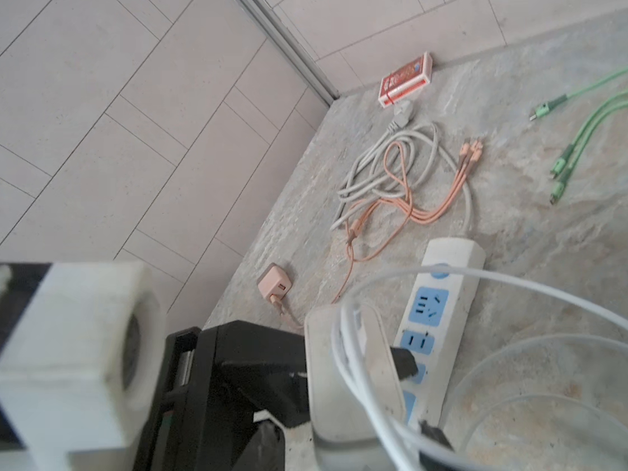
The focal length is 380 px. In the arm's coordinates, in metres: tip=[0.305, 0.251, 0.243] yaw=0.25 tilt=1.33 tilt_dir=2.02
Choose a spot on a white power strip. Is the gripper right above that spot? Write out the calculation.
White power strip: pixel (440, 301)
Going straight down, the gripper lands: below the picture
Offset right in the picture ≈ -0.044 m
Offset up in the picture ≈ 0.173 m
Picture right, in the arm's axes = (cos(yaw), sin(yaw)) = (cos(0.25), sin(0.25)) = (0.969, 0.247)
Picture up, in the arm's axes = (-sin(yaw), cos(yaw)) = (-0.247, 0.969)
Move = offset right × picture right + offset up × picture up = -0.044 × (0.969, 0.247) + 0.173 × (-0.247, 0.969) = (-0.085, 0.157) m
Goal = tip + move = (0.305, 0.251) + (-0.085, 0.157) = (0.220, 0.408) m
Length of the move = √((-0.085)² + 0.157²) = 0.179 m
Lined up (within 0.02 m)? 0.179 ≥ 0.02, so no
